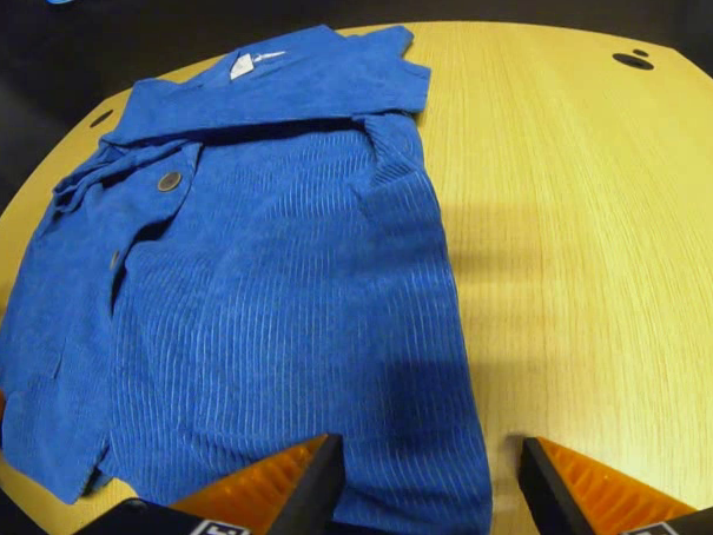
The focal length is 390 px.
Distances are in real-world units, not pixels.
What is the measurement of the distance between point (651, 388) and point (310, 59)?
1.515ft

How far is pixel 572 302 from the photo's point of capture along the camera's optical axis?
16.5cm

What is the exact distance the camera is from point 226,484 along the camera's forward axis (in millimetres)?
98

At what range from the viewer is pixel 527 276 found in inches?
7.06

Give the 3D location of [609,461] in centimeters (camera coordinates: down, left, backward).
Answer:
(9.6, -10.7, -11.5)

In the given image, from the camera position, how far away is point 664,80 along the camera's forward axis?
11.32 inches

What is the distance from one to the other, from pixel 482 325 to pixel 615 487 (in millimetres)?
106

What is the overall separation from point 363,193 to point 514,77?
237 mm

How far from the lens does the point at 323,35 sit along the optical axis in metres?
0.437

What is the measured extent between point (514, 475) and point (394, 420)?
6.0 centimetres

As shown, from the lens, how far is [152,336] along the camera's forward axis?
17.5 cm

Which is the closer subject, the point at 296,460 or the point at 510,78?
the point at 296,460

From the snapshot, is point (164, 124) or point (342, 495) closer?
point (342, 495)

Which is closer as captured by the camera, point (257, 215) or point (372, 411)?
point (372, 411)

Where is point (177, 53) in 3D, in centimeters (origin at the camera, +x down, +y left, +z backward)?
(-46.5, 36.8, -54.6)

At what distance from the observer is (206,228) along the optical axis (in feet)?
0.773

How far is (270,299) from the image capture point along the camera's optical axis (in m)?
0.185

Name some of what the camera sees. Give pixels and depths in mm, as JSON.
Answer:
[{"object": "collar", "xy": [283, 86], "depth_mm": 339}]
